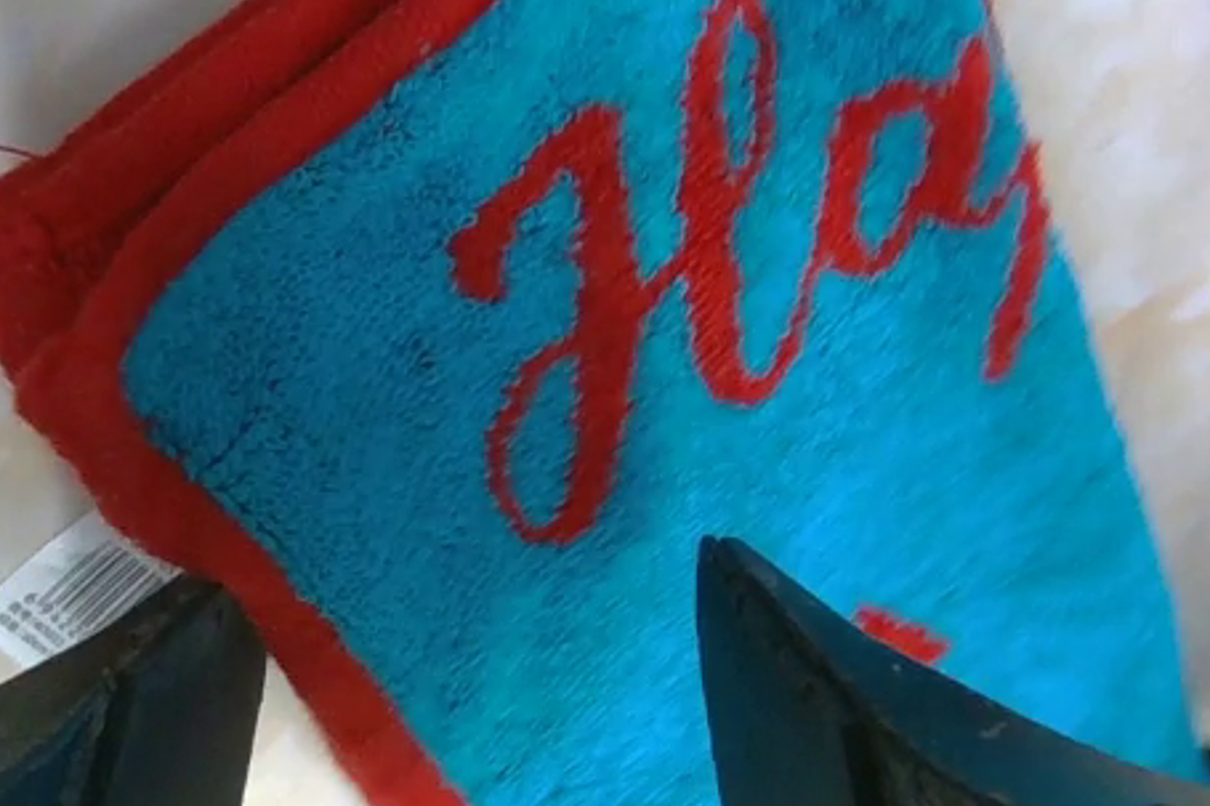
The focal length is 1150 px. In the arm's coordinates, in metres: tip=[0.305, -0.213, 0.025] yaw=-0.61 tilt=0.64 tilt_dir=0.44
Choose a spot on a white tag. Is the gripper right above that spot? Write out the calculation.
White tag: at (86, 578)
Spot straight below the gripper: (470, 562)
Gap right in the image: about -0.048 m
Gap up in the image: about 0.001 m
Image right, in the arm's axes = (cos(yaw), sin(yaw)) = (cos(-0.61), sin(-0.61)) = (0.820, -0.573)
Image up, in the arm's axes = (-sin(yaw), cos(yaw)) = (0.573, 0.820)
Move = gap right * image right + gap up * image up = -0.048 * (0.820, -0.573) + 0.001 * (0.573, 0.820) = (-0.039, 0.028) m
Goal = tip + move = (0.305, -0.213) + (-0.039, 0.028) = (0.266, -0.185) m
Distance to move = sqrt((-0.039)^2 + 0.028^2) = 0.048 m
Lined up (within 0.02 m)? 0.048 >= 0.02, so no
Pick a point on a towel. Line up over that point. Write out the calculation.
Towel: at (530, 275)
Spot straight below the gripper: (470, 562)
Gap right in the image: about 0.007 m
Gap up in the image: about 0.038 m
Image right, in the arm's axes = (cos(yaw), sin(yaw)) = (cos(-0.61), sin(-0.61)) = (0.820, -0.573)
Image up, in the arm's axes = (-sin(yaw), cos(yaw)) = (0.573, 0.820)
Move = gap right * image right + gap up * image up = 0.007 * (0.820, -0.573) + 0.038 * (0.573, 0.820) = (0.028, 0.027) m
Goal = tip + move = (0.305, -0.213) + (0.028, 0.027) = (0.333, -0.186) m
Distance to move = sqrt(0.028^2 + 0.027^2) = 0.039 m
Lined up already (within 0.02 m)? 0.039 >= 0.02, so no
